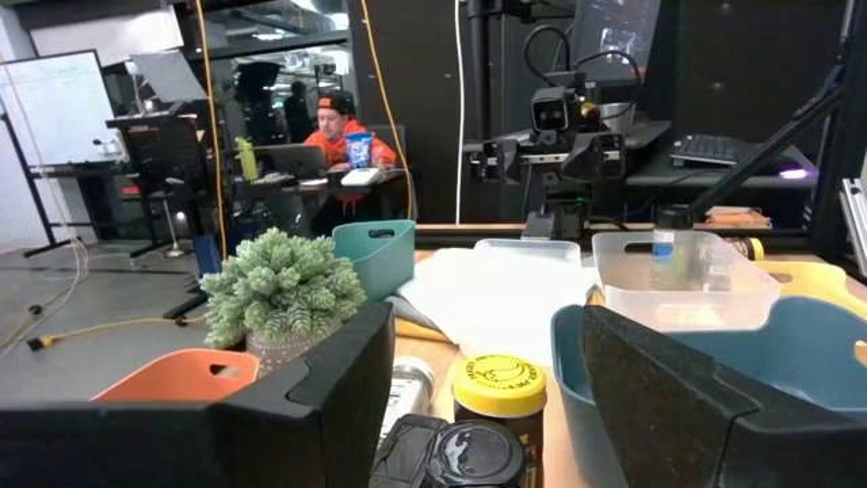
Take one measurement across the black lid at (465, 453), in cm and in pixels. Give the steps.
Actual span ≈ 4.0 cm
Edge pixels: (430, 454), (523, 452)
Apparent span = sqrt((523 - 430)^2 + (454 - 452)^2) = 93 px
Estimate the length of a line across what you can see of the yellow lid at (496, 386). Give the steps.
Actual span ≈ 4.8 cm
Edge pixels: (454, 386), (545, 386)
Apparent span = 545 - 454 = 91 px
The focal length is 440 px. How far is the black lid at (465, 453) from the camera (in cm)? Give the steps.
Distance = focal length * actual span / apparent span = 440 * 4.0 / 93 = 18.9 cm
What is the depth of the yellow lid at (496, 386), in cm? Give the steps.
Distance = focal length * actual span / apparent span = 440 * 4.8 / 91 = 23.2 cm
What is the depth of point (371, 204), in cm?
268.5
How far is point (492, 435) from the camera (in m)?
0.197
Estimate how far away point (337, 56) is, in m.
3.565
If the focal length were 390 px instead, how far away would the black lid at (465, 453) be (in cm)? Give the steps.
Distance = focal length * actual span / apparent span = 390 * 4.0 / 93 = 16.8 cm
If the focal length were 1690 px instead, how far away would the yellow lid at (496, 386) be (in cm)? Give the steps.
Distance = focal length * actual span / apparent span = 1690 * 4.8 / 91 = 89.1 cm
